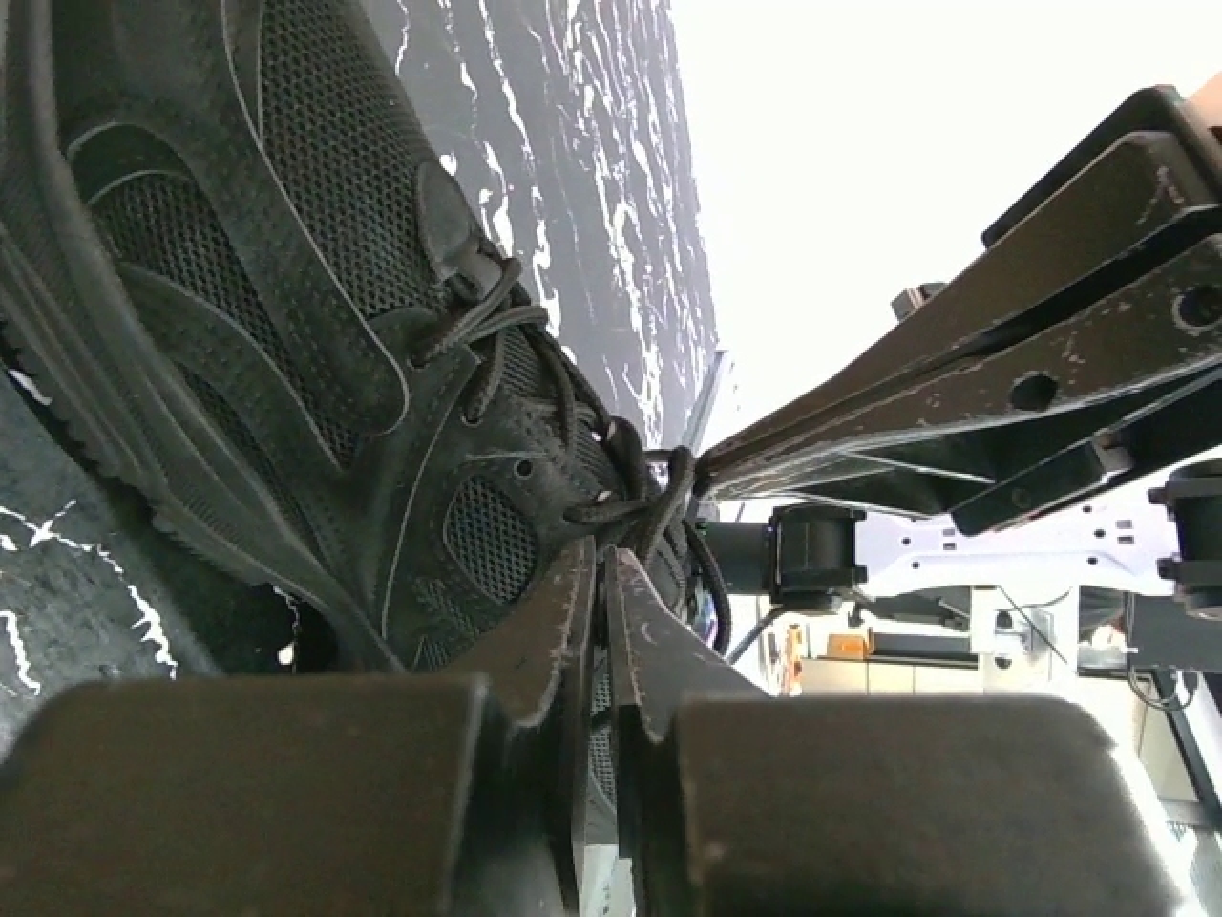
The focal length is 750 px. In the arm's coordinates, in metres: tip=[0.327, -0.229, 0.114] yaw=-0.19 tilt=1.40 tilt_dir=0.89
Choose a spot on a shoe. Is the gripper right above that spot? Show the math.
Shoe: pixel (260, 304)
Going straight down, the gripper lands at: (431, 563)
Gap right in the image ≈ -0.042 m
Gap up in the image ≈ 0.045 m
Image right, in the arm's axes = (cos(yaw), sin(yaw)) = (cos(-0.19), sin(-0.19)) = (0.982, -0.189)
Image up, in the arm's axes = (-sin(yaw), cos(yaw)) = (0.189, 0.982)
Move = gap right × image right + gap up × image up = -0.042 × (0.982, -0.189) + 0.045 × (0.189, 0.982) = (-0.033, 0.052) m
Goal = tip + move = (0.327, -0.229) + (-0.033, 0.052) = (0.294, -0.177) m
Distance to move = √((-0.033)² + 0.052²) = 0.062 m
Lined up (within 0.02 m)? 0.062 ≥ 0.02, so no
